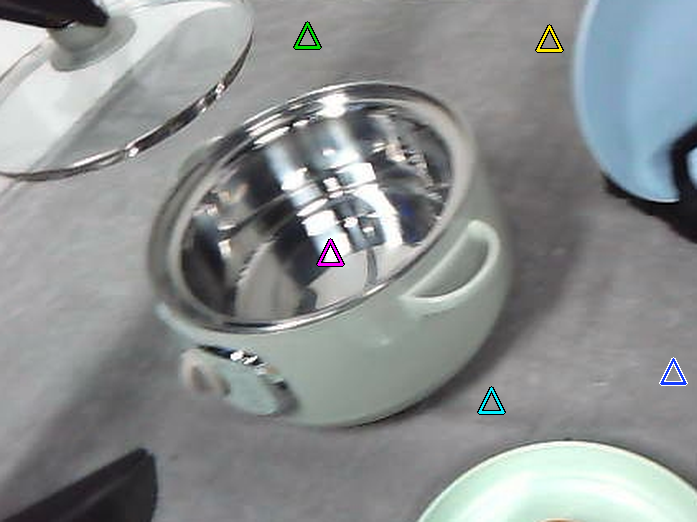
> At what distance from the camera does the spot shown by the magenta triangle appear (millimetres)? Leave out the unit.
618
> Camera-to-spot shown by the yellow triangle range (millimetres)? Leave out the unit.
766
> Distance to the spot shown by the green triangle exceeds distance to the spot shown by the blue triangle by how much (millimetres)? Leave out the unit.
485
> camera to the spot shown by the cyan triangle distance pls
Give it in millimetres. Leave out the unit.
510
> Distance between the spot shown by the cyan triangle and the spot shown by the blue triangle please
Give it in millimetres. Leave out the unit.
123
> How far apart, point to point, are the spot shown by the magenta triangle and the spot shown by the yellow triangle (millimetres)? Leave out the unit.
349
